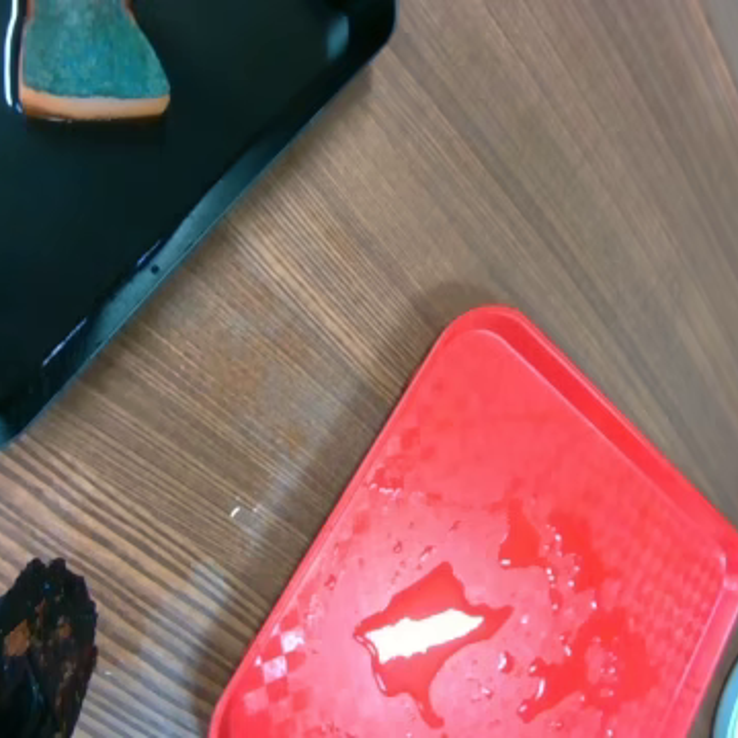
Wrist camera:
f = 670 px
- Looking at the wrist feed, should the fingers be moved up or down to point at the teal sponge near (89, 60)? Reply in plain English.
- For the fingers to point right at the teal sponge near (89, 60), the wrist-cam view says move up.
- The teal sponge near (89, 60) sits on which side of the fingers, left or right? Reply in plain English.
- Relative to my fingers, the teal sponge near (89, 60) is on my left.
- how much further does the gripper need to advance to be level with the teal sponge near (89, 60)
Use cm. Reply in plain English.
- Only counting the approach direction, the teal sponge near (89, 60) is forward of the fingertip plane by 19.7 cm.
